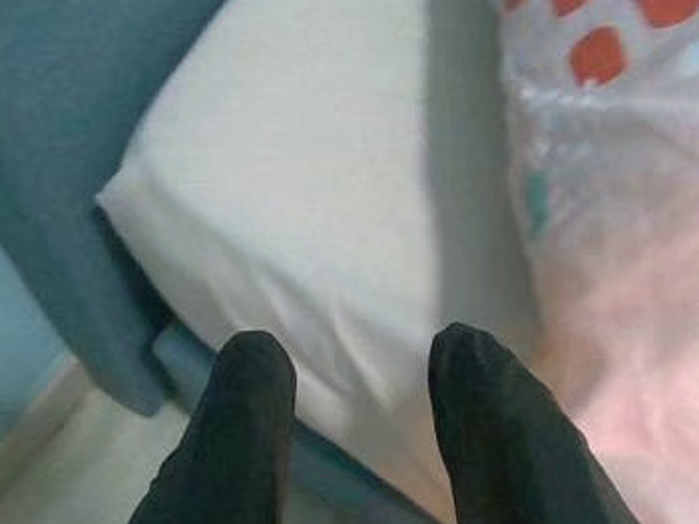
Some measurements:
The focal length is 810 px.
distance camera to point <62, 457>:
31.6 inches.
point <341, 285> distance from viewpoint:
16.8 inches.
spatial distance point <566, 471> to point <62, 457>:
31.9 inches.
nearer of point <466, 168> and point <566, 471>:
Point <566, 471>.
